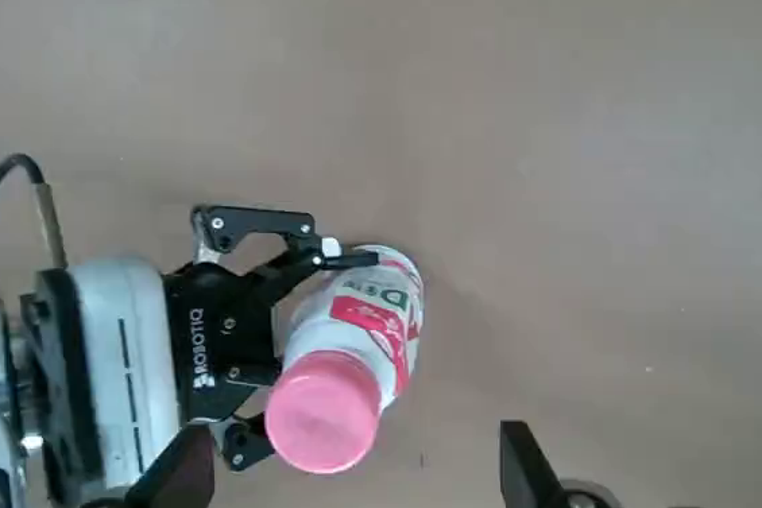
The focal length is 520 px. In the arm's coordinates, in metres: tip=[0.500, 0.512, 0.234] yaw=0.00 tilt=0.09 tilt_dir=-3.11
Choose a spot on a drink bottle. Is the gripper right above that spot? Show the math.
Drink bottle: pixel (360, 340)
Where the gripper would land: (370, 396)
Offset right in the image ≈ -0.008 m
Offset up in the image ≈ 0.011 m
Image right, in the arm's axes = (cos(yaw), sin(yaw)) = (cos(0.00), sin(0.00)) = (1.000, 0.000)
Image up, in the arm's axes = (-sin(yaw), cos(yaw)) = (0.000, 1.000)
Move = offset right · image right + offset up · image up = -0.008 · (1.000, 0.000) + 0.011 · (0.000, 1.000) = (-0.008, 0.011) m
Target = tip + move = (0.500, 0.512) + (-0.008, 0.011) = (0.492, 0.523) m
Distance to move = √((-0.008)² + 0.011²) = 0.014 m
Lined up (within 0.02 m)? 0.014 < 0.02, so yes
